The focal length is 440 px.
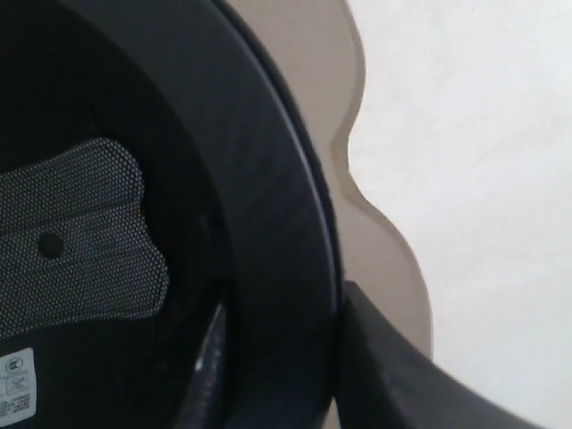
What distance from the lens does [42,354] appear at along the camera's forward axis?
189mm

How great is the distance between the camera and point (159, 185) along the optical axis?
18.3 cm

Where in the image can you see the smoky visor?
[384, 232]

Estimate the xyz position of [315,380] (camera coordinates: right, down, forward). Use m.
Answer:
(0.007, 0.044, 0.106)

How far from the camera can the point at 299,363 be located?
106 millimetres

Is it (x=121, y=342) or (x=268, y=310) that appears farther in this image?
(x=121, y=342)

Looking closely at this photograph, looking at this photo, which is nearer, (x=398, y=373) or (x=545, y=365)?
(x=398, y=373)

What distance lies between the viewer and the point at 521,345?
0.862 feet

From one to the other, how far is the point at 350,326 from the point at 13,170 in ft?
0.531

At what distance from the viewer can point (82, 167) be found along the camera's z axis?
18.6 centimetres

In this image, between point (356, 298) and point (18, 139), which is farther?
point (18, 139)

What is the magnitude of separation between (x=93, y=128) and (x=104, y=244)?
4.9 centimetres

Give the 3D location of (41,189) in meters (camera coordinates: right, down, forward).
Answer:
(-0.102, -0.003, 0.187)

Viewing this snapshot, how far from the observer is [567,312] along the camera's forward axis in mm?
265

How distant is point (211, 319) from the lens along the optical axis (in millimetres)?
93

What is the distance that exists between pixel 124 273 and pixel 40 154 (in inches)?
2.40

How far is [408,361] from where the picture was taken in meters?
0.079

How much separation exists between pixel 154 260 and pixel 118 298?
22mm
